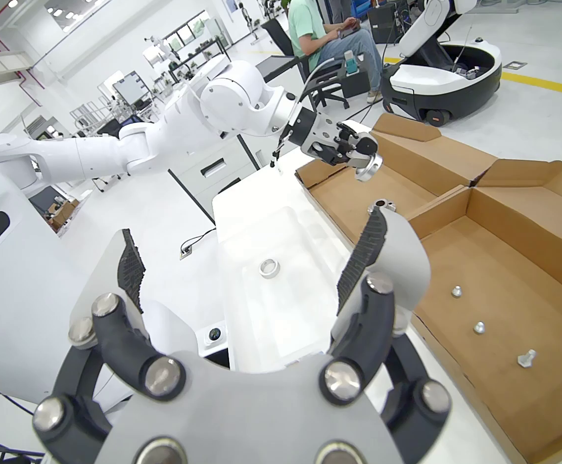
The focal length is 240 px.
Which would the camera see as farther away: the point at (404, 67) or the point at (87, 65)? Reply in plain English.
That would be the point at (87, 65).
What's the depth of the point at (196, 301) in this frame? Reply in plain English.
Depth: 1.49 meters.
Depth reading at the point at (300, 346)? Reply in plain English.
Looks like 0.43 meters.
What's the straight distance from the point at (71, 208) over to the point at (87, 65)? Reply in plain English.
Roughly 3.11 meters in a straight line.
